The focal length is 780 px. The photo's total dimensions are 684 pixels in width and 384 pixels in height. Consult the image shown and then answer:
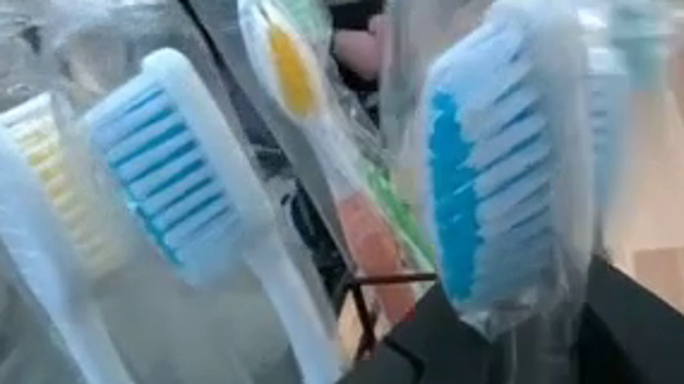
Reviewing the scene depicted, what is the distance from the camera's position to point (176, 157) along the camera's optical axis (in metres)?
0.11

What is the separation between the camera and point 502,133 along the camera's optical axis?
2.71 inches

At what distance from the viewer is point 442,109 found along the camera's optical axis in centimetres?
6.9

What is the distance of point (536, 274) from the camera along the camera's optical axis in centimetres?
7.5

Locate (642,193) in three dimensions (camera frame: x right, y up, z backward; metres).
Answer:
(0.156, -0.001, -0.389)

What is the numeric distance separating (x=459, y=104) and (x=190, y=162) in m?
0.05

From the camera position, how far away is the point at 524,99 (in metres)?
0.07

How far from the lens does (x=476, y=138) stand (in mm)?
69

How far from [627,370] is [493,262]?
0.02m

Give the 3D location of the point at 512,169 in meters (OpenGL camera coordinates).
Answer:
(0.016, 0.002, -0.070)

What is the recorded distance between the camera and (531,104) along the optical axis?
0.07 metres

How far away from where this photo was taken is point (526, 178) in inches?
2.76

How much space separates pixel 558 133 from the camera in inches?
2.71

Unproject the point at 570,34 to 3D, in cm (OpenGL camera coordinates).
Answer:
(2.0, 1.4, -6.7)
